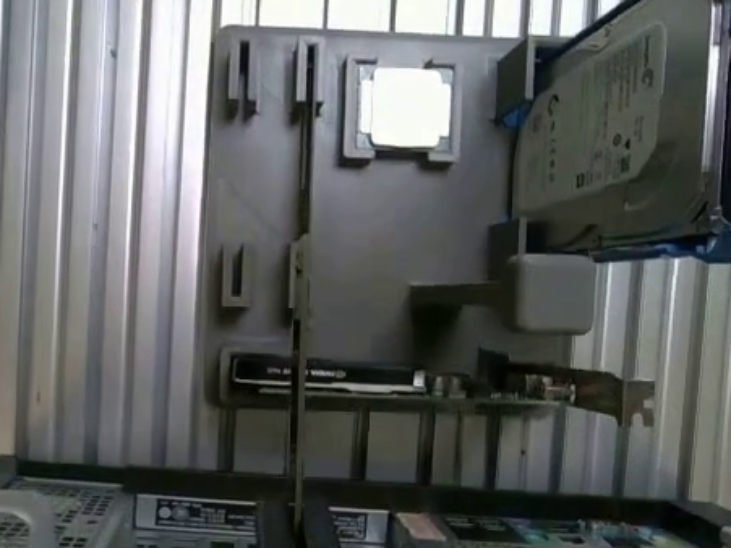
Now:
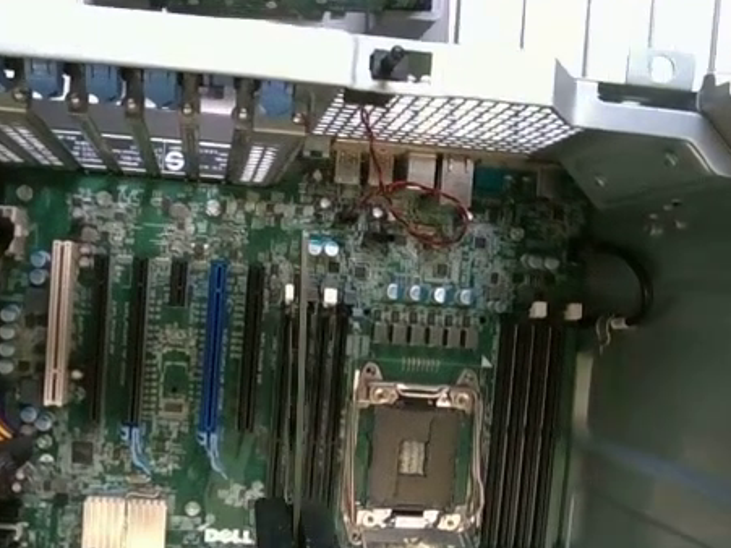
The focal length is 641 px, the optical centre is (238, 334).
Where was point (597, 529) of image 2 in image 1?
out of view
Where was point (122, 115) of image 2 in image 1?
out of view
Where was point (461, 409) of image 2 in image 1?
out of view
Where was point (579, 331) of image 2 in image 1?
out of view
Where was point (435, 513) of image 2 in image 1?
out of view
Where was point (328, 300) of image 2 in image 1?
out of view
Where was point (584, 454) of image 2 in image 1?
out of view
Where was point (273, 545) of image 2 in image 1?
on the gripper
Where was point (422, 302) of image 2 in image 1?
out of view
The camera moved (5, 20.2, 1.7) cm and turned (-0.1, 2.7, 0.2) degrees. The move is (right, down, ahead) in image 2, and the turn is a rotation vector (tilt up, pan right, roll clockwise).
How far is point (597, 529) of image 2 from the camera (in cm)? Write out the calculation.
Same point in image 1: out of view, so can't triangulate
Depth ≈ 34.6 cm
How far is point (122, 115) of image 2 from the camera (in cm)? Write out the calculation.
Same point in image 1: out of view, so can't triangulate
Depth ≈ 23.9 cm
